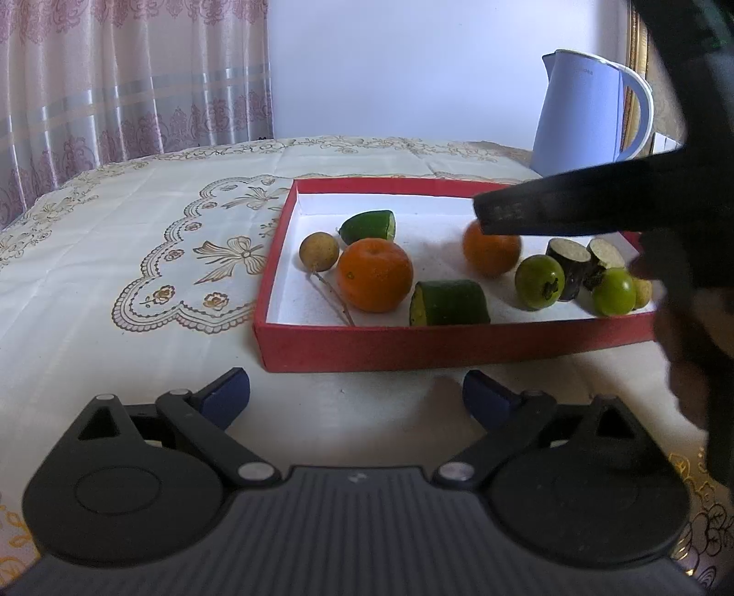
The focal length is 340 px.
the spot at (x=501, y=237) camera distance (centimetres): 21
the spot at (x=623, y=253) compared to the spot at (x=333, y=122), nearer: spot at (x=623, y=253)
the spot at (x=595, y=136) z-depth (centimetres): 40
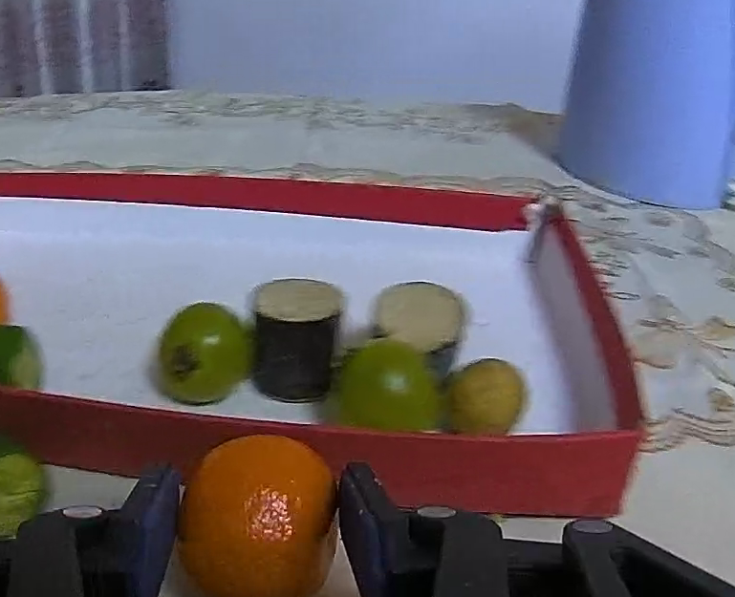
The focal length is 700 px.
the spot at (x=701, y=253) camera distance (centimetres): 42
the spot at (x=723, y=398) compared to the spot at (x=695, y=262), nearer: spot at (x=723, y=398)
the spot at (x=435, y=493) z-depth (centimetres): 21
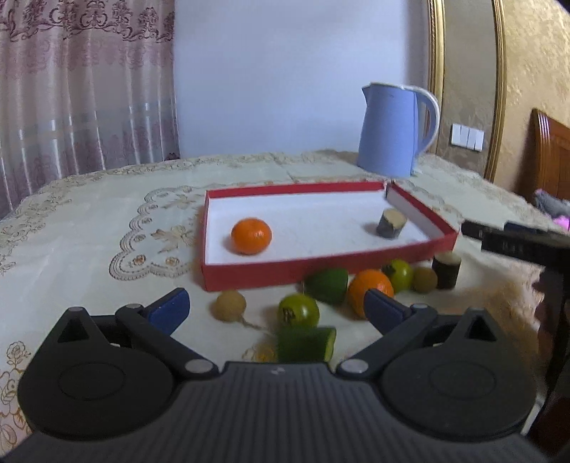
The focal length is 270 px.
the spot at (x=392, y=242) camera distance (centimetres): 33
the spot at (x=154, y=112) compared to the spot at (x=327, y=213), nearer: spot at (x=327, y=213)
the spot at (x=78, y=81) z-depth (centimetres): 67
